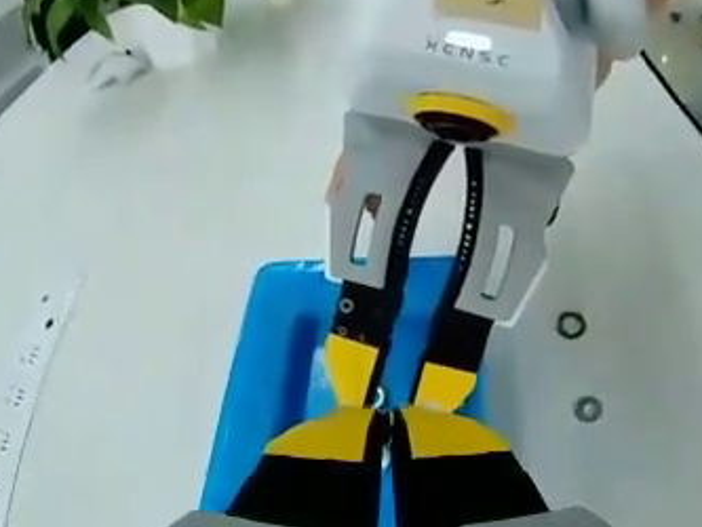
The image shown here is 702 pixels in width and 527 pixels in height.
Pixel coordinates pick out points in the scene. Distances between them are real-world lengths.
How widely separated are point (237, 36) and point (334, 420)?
0.664 meters

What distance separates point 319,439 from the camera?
0.096 m

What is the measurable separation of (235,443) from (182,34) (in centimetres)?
57.6

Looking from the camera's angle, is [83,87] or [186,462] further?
[83,87]

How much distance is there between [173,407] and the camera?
0.868 ft

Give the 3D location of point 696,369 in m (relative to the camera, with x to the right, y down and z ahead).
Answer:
(0.201, 0.071, 0.200)

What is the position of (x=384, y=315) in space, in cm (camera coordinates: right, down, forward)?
(1.2, 1.9, 16.5)

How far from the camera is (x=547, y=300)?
25.7 centimetres

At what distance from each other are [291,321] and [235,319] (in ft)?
0.161

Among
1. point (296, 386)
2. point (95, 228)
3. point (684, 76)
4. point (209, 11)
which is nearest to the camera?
point (296, 386)

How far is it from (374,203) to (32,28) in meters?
0.586

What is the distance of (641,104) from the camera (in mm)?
345

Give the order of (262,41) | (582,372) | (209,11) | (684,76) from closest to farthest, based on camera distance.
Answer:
(582,372)
(209,11)
(262,41)
(684,76)

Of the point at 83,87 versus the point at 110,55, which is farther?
the point at 83,87

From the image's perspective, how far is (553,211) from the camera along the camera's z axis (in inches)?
5.69

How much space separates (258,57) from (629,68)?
18.50 inches

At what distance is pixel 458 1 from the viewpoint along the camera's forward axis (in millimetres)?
84

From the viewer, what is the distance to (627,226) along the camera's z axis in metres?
0.272

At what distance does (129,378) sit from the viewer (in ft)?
0.930

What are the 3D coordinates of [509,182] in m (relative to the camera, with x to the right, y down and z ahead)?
(0.055, -0.028, 0.147)

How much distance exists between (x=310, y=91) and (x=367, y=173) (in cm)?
34.3

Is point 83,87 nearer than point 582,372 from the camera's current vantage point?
No

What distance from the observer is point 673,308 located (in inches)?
8.95
